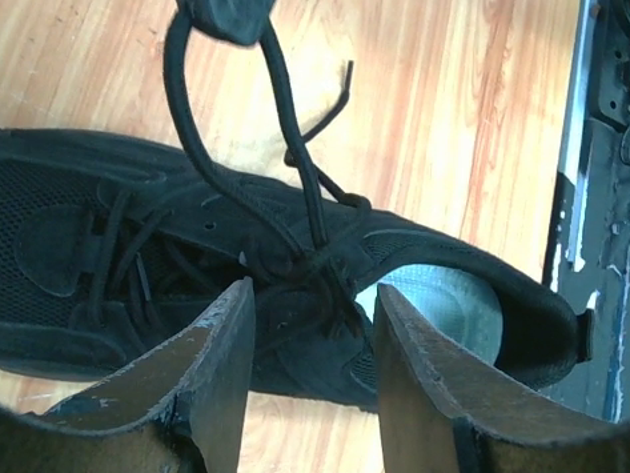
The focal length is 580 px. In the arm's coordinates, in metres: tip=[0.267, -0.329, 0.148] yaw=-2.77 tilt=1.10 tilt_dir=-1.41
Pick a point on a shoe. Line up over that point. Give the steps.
Shoe: pixel (32, 248)
Going straight down, the gripper lands at: (268, 299)
Gap right in the image ≈ -0.071 m
Gap up in the image ≈ 0.015 m
Image right, in the arm's axes = (cos(yaw), sin(yaw)) = (cos(-2.77), sin(-2.77)) = (-0.932, -0.363)
Image up, in the arm's axes = (-sin(yaw), cos(yaw)) = (0.363, -0.932)
Move = gap right × image right + gap up × image up = -0.071 × (-0.932, -0.363) + 0.015 × (0.363, -0.932) = (0.072, 0.012) m
Target = tip + move = (0.267, -0.329) + (0.072, 0.012) = (0.339, -0.317) m
Distance to move = √(0.072² + 0.012²) = 0.073 m
Lined up before moving (within 0.02 m)? 0.073 ≥ 0.02, so no
